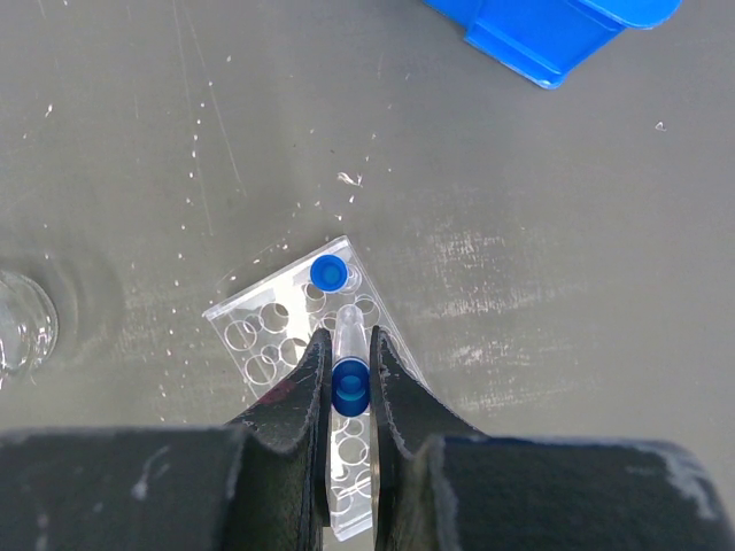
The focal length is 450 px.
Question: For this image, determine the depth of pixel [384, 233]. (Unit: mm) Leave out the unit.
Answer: 242

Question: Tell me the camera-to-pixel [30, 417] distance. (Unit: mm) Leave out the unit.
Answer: 251

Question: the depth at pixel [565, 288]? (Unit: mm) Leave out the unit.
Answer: 246

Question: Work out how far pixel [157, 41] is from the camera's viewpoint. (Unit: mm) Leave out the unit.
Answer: 231

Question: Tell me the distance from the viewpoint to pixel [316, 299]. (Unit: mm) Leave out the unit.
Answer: 244

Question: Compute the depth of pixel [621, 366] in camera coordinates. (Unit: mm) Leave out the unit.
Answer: 250

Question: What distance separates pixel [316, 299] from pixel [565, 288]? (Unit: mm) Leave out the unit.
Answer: 136

